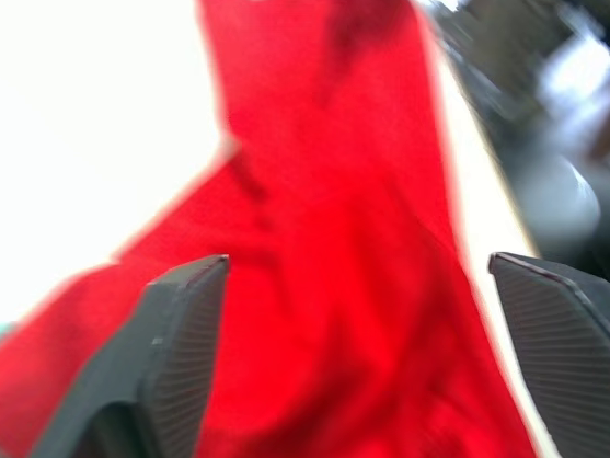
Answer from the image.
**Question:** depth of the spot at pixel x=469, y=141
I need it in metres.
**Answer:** 0.281

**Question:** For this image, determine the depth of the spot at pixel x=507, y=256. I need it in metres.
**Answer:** 0.096

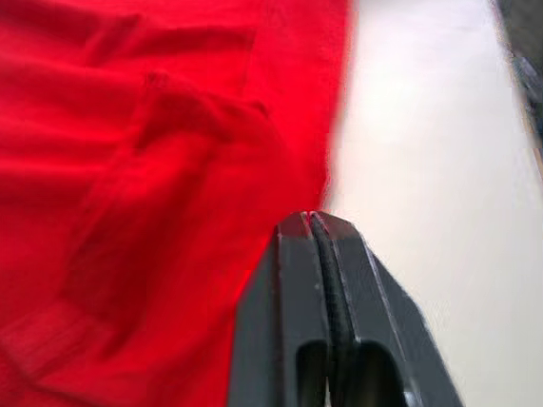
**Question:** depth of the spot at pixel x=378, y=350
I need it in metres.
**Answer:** 0.057

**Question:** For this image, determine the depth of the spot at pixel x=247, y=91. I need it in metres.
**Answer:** 0.179

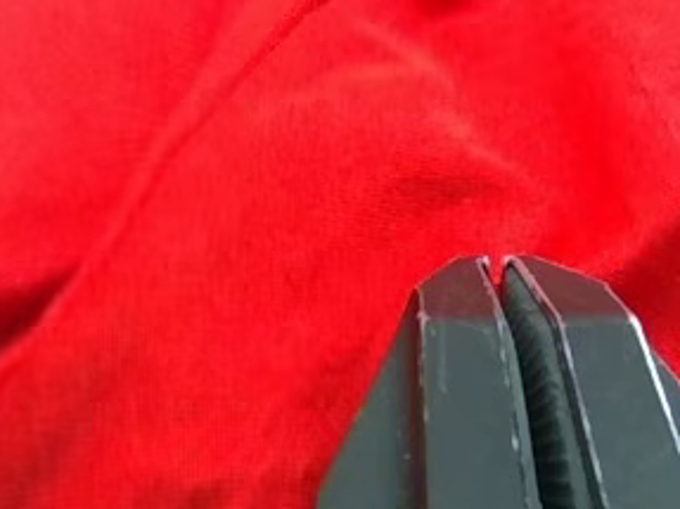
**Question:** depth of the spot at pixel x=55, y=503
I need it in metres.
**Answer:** 0.096

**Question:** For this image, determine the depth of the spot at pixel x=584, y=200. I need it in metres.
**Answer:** 0.111

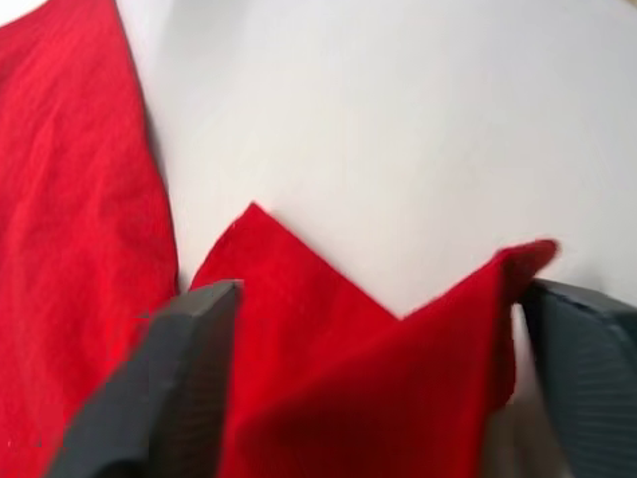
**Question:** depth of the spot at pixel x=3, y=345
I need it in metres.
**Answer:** 0.214

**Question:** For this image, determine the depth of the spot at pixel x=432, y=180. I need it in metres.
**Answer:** 0.138

